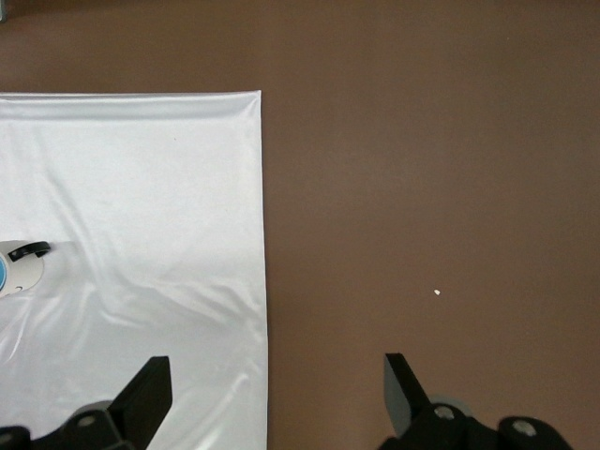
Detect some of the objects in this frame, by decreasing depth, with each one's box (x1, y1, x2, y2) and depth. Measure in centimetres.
- white cloth: [0, 92, 267, 450], 62.4 cm
- white mug: [0, 241, 51, 297], 56.8 cm

